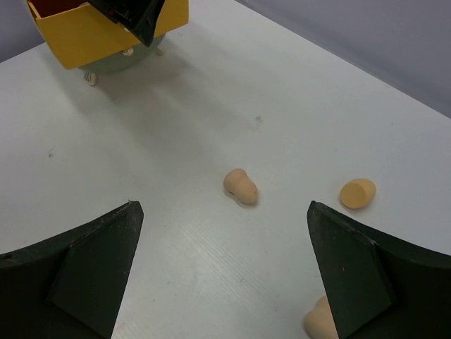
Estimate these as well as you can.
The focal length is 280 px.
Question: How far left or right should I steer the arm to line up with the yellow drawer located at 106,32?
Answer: Left 18.1 cm.

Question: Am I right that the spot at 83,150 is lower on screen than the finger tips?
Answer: No.

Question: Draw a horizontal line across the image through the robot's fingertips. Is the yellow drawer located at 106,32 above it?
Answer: Yes.

